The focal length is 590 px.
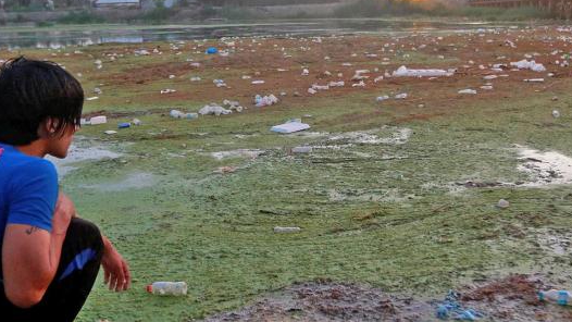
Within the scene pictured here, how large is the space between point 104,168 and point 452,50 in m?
10.9

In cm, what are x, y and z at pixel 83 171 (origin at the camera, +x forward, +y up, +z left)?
(489, -9, 165)

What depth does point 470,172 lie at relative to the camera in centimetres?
429

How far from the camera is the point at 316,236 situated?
10.7ft

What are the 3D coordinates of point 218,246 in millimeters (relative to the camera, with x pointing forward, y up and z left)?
(3177, -459, 364)

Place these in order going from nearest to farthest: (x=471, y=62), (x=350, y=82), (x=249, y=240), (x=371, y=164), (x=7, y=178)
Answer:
1. (x=7, y=178)
2. (x=249, y=240)
3. (x=371, y=164)
4. (x=350, y=82)
5. (x=471, y=62)

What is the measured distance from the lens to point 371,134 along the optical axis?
5.69 m

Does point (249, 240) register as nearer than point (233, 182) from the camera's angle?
Yes

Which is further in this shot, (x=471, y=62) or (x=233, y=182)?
(x=471, y=62)

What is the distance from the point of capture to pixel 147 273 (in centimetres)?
287

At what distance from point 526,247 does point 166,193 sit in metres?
2.42

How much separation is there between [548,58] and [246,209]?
9.56 meters

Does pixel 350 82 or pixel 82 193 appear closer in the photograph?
pixel 82 193

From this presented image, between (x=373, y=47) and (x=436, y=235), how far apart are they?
1334 cm

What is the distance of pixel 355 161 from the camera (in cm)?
476

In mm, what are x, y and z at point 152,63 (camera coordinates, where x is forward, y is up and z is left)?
(13518, 2170, 2982)

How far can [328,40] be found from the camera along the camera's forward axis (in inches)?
782

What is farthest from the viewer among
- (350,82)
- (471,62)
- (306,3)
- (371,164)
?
(306,3)

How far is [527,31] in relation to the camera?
930 inches

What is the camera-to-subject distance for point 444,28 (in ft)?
94.5

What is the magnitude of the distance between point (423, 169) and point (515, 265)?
176cm

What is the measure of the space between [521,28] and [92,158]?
2529 centimetres

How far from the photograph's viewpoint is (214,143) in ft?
18.6
